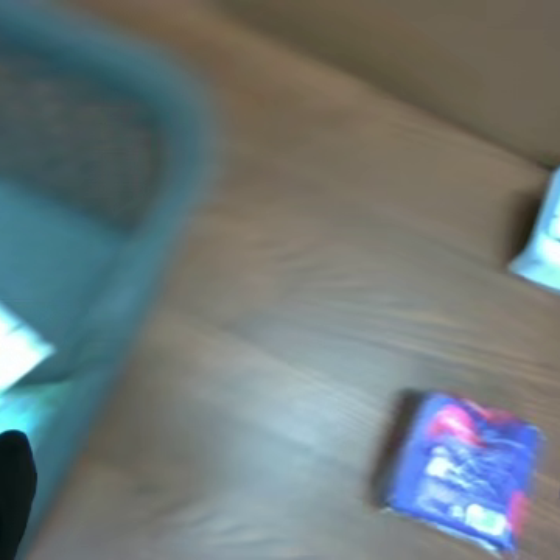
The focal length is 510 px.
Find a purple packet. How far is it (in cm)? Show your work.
Location: (465, 461)
Edge pixels: (403, 443), (527, 493)
Size in the image = sqrt((527 - 403)^2 + (493 - 443)^2) = 134 px
Real size: about 13.1 cm
Depth = focal length * real size / size in the image = 510 * 13.1 / 134 = 49.9 cm
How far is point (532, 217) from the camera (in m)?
0.65
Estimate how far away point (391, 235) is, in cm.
60.4
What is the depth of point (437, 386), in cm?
56.1
